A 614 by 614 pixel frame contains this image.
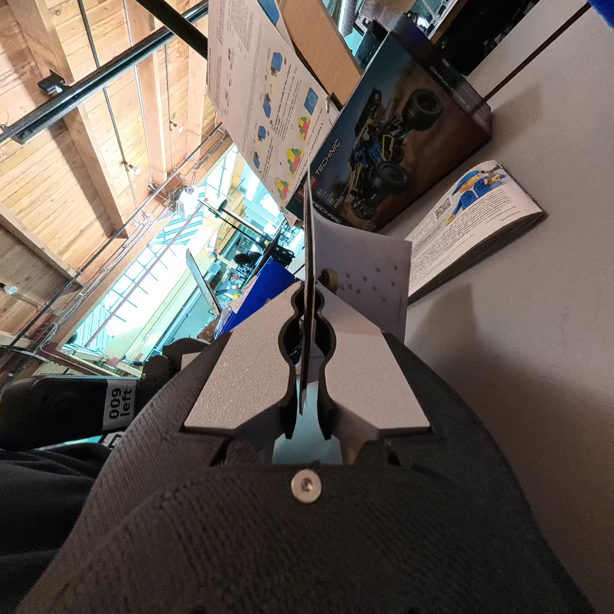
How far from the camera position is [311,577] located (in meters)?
0.04

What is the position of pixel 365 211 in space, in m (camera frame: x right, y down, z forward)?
(0.088, -0.143, 0.385)

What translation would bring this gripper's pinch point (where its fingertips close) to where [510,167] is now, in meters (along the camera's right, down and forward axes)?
(0.171, -0.103, 0.064)

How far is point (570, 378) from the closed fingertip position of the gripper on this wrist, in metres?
0.13

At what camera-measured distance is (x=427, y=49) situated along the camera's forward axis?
25.7 centimetres

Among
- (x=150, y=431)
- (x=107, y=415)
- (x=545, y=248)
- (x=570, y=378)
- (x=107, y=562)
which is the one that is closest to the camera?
(x=107, y=562)

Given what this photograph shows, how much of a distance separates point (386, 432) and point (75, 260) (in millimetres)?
6098

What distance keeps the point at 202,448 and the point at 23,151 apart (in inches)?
171.07

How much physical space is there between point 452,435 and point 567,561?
7.8cm

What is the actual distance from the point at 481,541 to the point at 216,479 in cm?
4.8

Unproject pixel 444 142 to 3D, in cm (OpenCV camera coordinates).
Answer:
(14.9, -17.9, 27.9)

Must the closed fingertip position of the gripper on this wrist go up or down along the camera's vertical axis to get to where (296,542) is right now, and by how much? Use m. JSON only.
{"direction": "down", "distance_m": 0.054}

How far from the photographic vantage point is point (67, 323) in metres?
4.55

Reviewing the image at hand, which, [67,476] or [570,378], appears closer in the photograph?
[570,378]

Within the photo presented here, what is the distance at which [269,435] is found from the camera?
0.07m

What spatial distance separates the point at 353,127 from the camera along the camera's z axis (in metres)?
0.30

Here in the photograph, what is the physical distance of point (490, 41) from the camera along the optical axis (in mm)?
1239

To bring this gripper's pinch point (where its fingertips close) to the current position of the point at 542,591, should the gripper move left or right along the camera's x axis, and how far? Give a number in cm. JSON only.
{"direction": "right", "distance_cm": 3.6}

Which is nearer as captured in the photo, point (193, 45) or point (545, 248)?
point (545, 248)

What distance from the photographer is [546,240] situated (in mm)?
153

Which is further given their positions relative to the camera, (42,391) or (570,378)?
(42,391)

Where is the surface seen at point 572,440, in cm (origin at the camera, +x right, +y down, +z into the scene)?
(10.3, 5.2, 10.0)

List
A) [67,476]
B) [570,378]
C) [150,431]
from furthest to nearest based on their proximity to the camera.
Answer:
[67,476] → [570,378] → [150,431]

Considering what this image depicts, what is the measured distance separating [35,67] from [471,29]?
3627 millimetres

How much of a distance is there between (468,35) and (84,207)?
5113 millimetres

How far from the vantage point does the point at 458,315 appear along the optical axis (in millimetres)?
181

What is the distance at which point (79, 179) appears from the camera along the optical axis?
364.1 centimetres
